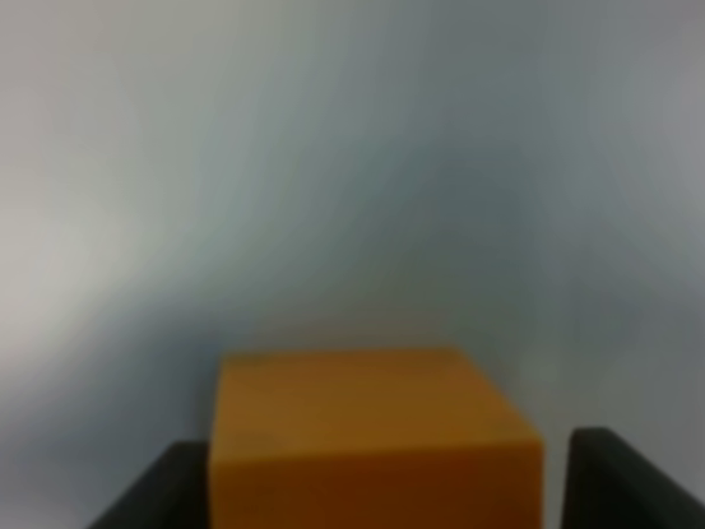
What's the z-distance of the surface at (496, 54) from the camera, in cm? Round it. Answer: 13cm.
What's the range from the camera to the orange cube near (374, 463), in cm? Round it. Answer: 9cm.
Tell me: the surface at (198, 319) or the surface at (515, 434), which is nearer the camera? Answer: The surface at (515, 434).
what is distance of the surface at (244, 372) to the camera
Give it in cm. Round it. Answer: 12cm.
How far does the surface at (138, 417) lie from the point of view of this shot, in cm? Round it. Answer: 13cm.
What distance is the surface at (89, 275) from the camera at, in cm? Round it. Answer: 12cm.
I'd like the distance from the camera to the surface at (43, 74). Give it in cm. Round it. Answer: 12cm.
